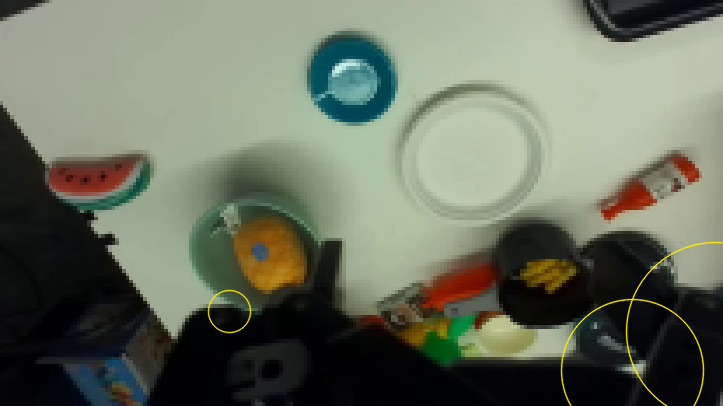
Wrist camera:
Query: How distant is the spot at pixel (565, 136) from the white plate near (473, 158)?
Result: 10.8 cm
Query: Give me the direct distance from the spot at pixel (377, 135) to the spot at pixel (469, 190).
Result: 13.6 cm
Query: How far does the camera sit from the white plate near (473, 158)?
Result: 55.5 cm
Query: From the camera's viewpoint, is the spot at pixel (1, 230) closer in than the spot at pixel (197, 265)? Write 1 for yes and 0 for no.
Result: 0
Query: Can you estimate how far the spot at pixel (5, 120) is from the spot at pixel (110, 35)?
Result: 129.4 cm
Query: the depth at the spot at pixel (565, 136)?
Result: 53.2 cm
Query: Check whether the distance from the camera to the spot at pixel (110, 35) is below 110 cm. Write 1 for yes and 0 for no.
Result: 1
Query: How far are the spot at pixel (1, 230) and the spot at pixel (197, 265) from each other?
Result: 161.3 cm
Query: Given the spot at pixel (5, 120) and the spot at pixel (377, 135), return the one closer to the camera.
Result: the spot at pixel (377, 135)
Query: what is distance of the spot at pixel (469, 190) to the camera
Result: 57.7 cm
